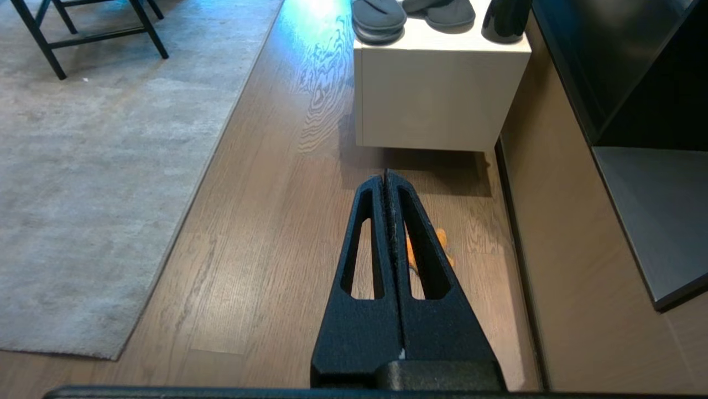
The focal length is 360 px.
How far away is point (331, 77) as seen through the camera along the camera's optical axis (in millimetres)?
1376

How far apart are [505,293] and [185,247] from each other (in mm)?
822

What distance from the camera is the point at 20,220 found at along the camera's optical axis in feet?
3.274

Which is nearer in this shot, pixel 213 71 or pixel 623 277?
pixel 623 277

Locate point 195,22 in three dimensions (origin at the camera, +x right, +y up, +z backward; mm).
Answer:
(-748, 839, -1658)

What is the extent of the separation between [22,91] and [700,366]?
2024 mm

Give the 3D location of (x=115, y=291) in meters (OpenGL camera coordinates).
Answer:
(-0.585, -0.222, -0.863)

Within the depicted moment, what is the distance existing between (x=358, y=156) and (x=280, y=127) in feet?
0.981

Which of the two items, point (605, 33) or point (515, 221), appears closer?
point (605, 33)

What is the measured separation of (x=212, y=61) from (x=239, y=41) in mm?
176

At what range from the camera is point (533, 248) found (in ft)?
2.620

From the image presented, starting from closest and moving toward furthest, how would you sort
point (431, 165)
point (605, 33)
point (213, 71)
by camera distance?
point (605, 33)
point (431, 165)
point (213, 71)

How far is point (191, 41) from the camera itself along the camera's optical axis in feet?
5.087

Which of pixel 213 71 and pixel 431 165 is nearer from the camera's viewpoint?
pixel 431 165

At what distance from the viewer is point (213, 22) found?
1656 mm

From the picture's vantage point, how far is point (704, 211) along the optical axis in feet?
1.680

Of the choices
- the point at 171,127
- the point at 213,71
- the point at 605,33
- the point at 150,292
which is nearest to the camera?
the point at 605,33

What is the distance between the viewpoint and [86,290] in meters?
0.868

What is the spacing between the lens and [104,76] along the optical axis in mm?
1413

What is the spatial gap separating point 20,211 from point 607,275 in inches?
56.62

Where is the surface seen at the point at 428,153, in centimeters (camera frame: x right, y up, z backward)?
(23.6, 15.1, -112.9)

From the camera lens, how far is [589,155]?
604mm

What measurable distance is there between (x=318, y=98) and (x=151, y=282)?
2.652 feet
